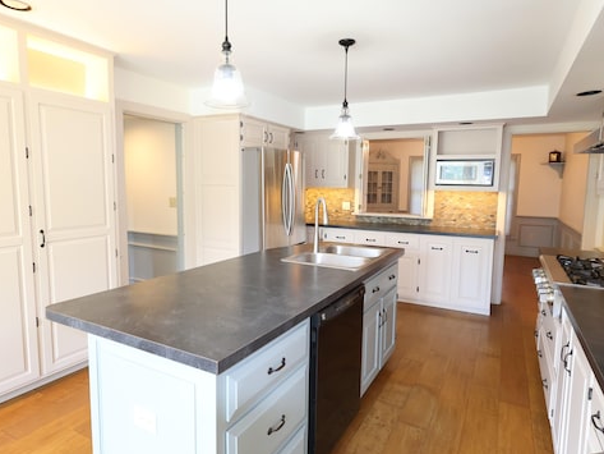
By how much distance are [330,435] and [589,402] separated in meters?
1.15

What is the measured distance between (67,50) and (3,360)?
2.14m

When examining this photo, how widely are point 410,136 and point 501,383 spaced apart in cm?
310

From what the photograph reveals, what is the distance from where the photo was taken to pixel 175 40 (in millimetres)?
2651

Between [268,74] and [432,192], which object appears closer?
[268,74]

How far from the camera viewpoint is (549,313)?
2352 millimetres

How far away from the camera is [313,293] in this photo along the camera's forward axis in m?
1.79

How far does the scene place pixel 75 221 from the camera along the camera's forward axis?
9.08 feet

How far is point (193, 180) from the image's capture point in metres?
4.13

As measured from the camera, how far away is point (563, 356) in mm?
1822

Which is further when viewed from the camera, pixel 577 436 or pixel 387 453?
pixel 387 453

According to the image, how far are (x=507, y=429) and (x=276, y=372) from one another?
166cm

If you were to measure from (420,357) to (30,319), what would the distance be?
2.91m

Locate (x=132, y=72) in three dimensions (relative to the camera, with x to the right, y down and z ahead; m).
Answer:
(-1.51, -1.37, 3.35)

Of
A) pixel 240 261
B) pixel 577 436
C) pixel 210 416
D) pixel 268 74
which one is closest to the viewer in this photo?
pixel 210 416

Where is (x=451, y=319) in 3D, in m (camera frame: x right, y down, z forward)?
(1.59, 0.98, 4.11)

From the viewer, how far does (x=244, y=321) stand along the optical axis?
4.70ft

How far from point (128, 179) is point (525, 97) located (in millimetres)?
4554

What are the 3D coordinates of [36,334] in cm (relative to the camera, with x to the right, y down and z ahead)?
(-180, 73, 258)

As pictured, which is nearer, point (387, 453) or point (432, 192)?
point (387, 453)

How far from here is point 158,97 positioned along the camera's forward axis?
3.64 meters

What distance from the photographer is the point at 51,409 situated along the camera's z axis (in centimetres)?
240

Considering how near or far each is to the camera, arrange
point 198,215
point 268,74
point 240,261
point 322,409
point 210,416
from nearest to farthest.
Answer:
point 210,416 < point 322,409 < point 240,261 < point 268,74 < point 198,215
